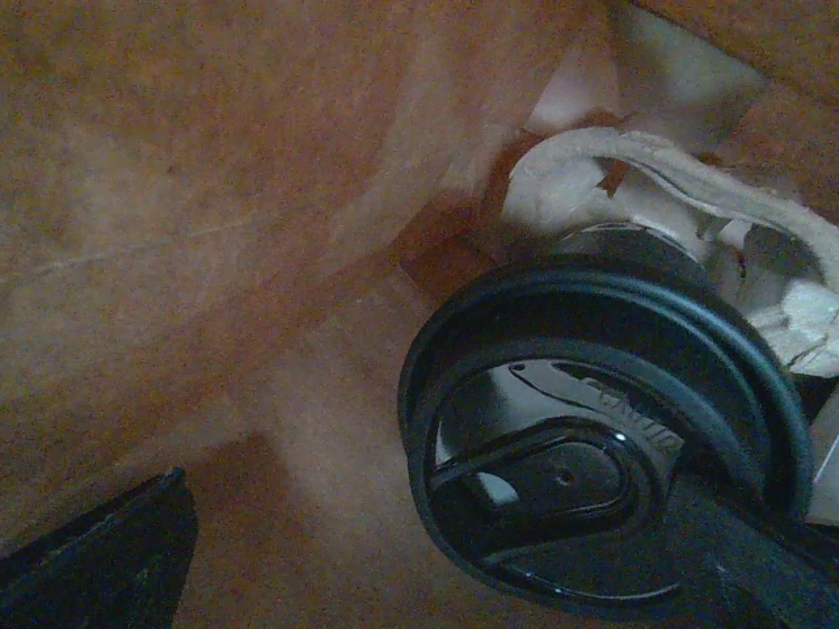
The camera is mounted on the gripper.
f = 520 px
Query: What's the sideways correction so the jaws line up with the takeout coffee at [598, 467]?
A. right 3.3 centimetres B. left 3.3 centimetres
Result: A. right 3.3 centimetres
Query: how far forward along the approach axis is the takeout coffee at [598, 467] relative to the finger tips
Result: 0.5 centimetres
